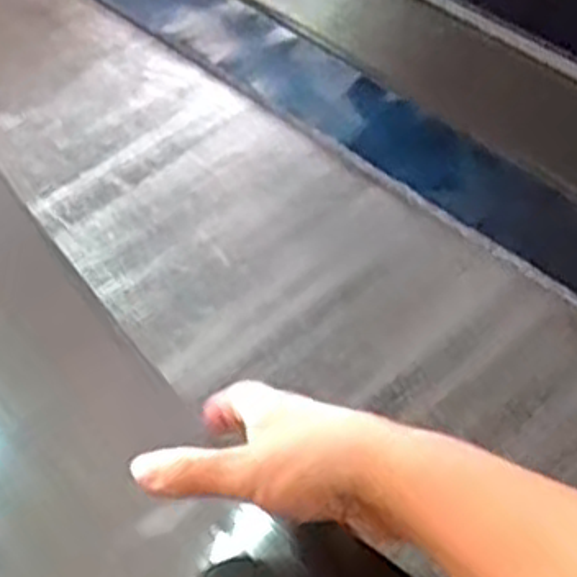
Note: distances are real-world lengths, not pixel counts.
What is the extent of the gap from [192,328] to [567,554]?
333mm

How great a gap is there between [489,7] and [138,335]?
0.41 m

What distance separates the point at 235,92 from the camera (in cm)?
78.8

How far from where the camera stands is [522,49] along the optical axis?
0.80 metres

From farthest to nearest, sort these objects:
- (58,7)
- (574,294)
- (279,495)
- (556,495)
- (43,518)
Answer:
(58,7), (574,294), (43,518), (279,495), (556,495)

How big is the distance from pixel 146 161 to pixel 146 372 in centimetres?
20.5

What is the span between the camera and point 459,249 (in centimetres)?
65.5

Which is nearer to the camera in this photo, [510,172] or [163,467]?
[163,467]

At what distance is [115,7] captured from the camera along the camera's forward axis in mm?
887

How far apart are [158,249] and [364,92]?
0.21m

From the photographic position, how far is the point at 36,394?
0.58 meters

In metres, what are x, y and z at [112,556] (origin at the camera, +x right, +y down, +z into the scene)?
(-0.082, 0.125, 0.486)

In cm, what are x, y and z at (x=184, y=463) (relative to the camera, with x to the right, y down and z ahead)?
(-4.5, 7.5, 44.9)

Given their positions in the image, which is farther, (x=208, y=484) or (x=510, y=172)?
(x=510, y=172)

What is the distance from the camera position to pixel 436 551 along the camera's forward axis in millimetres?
382

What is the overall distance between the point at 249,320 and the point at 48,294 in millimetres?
120

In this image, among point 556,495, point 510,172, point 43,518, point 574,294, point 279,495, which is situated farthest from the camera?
point 510,172

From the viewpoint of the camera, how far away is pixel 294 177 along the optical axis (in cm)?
71.5

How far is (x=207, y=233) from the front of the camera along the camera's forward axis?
0.68 meters

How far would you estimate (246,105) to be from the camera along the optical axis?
771mm

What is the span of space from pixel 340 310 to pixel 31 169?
252mm

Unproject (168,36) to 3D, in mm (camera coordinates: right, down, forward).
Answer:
(-94, -197, 852)

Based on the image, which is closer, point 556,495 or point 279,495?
point 556,495
